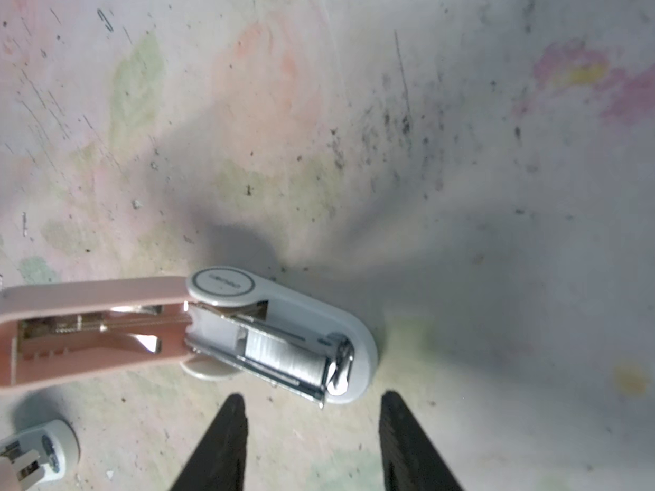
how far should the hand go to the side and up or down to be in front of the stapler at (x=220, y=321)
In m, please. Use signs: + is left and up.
(+0.025, +0.011)
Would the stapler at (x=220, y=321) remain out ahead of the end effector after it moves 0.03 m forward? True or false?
false
